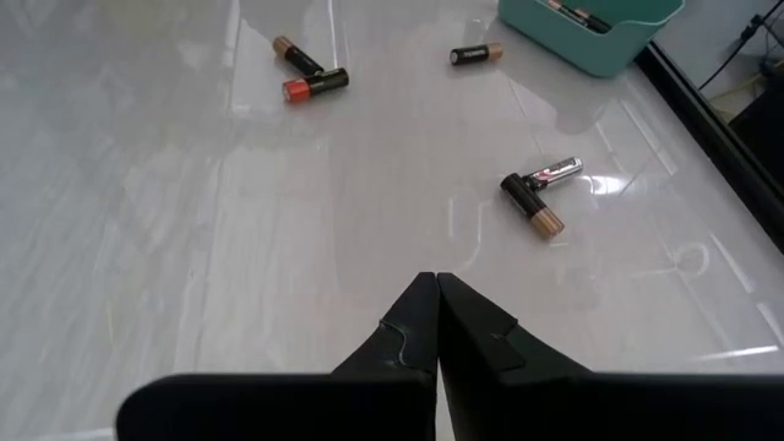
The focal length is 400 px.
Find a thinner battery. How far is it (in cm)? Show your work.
Pixel: (314, 85)
Edge pixels: (284, 94), (349, 77)
Span in pixels = √((349 − 284)² + (94 − 77)²) = 67 px
Actual span ≈ 5.1 cm
Distance = focal length × actual span / span in pixels = 400 × 5.1 / 67 = 30.4 cm
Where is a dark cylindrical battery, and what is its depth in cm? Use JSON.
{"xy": [289, 53], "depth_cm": 30.4}
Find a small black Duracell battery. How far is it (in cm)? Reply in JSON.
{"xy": [463, 55], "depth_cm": 34.2}
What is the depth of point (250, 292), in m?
0.206
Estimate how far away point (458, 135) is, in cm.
29.8
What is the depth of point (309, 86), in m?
0.286
